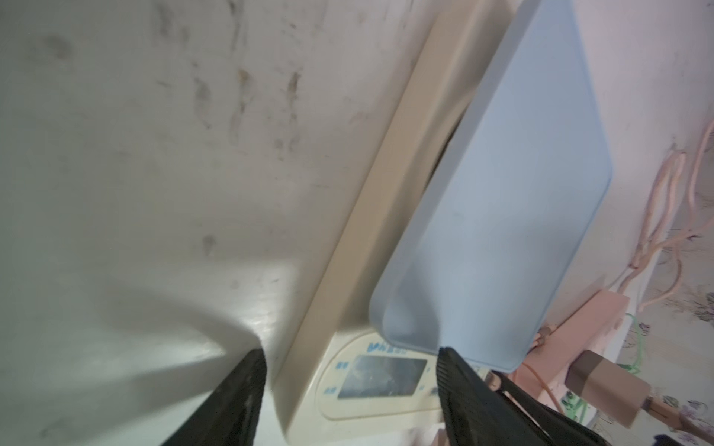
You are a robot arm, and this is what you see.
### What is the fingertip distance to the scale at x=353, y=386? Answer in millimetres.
11mm.

